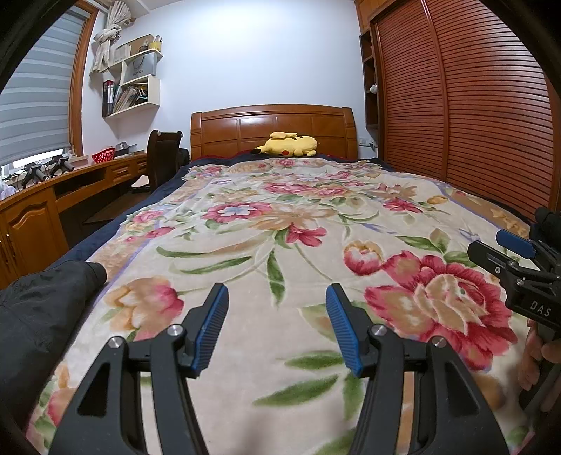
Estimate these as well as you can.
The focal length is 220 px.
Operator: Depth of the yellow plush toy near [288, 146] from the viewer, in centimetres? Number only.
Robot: 152.8
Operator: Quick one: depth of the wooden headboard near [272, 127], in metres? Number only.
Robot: 1.683
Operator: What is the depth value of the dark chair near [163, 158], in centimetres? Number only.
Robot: 114.3
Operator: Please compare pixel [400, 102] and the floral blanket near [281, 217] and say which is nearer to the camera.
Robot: floral blanket near [281, 217]
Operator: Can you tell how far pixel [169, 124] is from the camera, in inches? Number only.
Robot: 64.9
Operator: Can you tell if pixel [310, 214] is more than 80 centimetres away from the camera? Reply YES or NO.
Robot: NO.
